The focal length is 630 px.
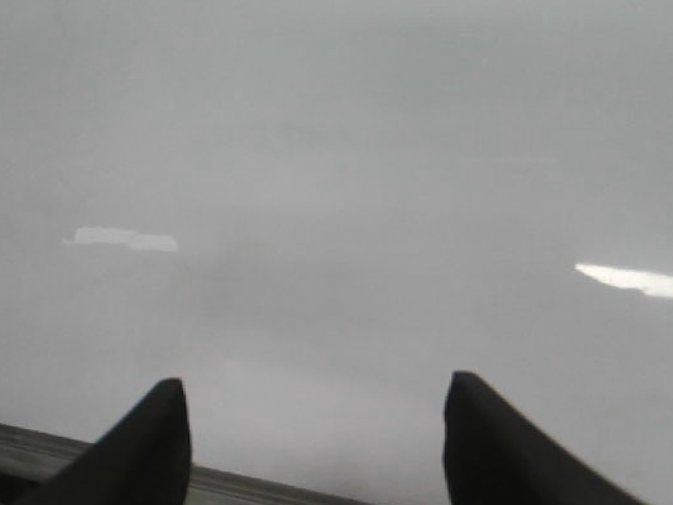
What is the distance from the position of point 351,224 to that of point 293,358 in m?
0.06

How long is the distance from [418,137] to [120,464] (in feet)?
0.50

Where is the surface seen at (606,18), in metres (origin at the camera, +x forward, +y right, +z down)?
(0.190, 0.080, -0.069)

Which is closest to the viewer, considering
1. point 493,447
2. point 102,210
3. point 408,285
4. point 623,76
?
point 493,447

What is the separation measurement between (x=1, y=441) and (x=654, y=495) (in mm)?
250

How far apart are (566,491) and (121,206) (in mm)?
201

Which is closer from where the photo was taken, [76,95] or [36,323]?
[76,95]

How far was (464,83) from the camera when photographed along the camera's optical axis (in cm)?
20.2

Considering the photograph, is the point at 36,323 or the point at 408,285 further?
the point at 36,323

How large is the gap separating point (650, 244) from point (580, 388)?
5.1 centimetres

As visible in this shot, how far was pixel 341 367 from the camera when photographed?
9.04 inches

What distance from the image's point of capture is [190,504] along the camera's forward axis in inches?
9.66

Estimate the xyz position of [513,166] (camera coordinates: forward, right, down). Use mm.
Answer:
(203, 56, -27)

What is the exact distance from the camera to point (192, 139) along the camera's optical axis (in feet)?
0.75

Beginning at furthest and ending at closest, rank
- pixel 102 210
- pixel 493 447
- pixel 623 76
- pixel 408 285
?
1. pixel 102 210
2. pixel 408 285
3. pixel 623 76
4. pixel 493 447

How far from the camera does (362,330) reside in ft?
0.74

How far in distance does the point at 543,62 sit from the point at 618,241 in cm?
6.0

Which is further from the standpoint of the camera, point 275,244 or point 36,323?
point 36,323

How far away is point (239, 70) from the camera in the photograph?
22.0 cm

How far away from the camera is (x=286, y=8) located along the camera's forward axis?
0.21 m

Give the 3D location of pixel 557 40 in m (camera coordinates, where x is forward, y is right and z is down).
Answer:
(0.194, 0.067, -0.064)

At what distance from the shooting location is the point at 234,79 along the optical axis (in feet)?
0.72

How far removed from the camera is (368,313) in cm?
22.3
